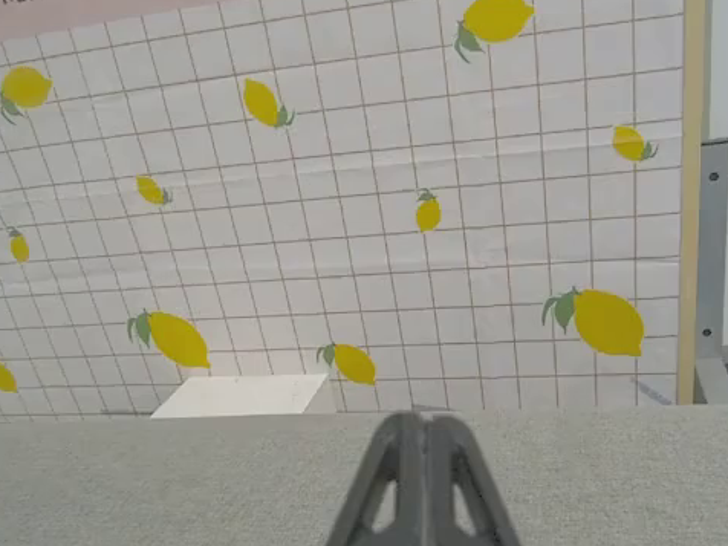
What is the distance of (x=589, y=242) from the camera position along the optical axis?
0.880 metres

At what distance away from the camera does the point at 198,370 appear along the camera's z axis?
43.64 inches

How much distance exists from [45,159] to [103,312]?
22.4 cm

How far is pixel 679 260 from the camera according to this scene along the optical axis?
2.815ft

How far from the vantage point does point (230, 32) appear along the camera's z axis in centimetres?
91.9

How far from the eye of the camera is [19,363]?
47.33 inches

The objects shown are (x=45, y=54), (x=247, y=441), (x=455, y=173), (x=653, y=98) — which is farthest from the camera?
(x=45, y=54)

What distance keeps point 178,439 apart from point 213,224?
56.2 centimetres

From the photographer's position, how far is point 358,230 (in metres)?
0.960

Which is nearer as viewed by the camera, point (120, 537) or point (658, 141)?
point (120, 537)

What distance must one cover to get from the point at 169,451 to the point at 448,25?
579 millimetres

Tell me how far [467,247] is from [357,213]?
142 millimetres

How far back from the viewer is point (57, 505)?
0.422m

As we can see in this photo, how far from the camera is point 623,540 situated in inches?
12.13

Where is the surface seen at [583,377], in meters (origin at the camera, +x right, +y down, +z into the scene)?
(0.279, 0.132, 0.938)

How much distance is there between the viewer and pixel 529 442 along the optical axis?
1.332 ft

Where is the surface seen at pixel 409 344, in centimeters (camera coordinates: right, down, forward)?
(6.1, 9.6, 99.4)

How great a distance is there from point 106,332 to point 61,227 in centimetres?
16.4

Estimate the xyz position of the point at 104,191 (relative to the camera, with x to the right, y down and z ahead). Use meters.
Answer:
(-0.343, -0.105, 1.039)

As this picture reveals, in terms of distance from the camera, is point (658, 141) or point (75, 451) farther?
point (658, 141)

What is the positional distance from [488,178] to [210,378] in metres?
0.502

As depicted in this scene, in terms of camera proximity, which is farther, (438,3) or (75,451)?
(438,3)

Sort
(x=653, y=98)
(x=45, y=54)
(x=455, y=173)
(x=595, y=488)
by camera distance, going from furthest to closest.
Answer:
(x=45, y=54) → (x=455, y=173) → (x=653, y=98) → (x=595, y=488)
